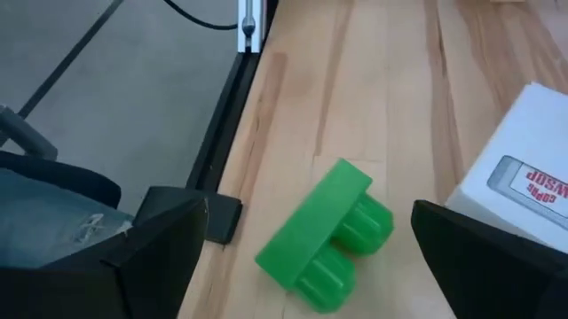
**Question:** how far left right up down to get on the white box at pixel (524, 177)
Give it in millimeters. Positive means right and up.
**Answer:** [105, 0]

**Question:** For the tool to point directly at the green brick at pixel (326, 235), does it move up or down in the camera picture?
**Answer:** down

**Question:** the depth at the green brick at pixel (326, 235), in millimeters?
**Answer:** 120

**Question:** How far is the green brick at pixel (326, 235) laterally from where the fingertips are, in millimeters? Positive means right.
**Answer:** 7

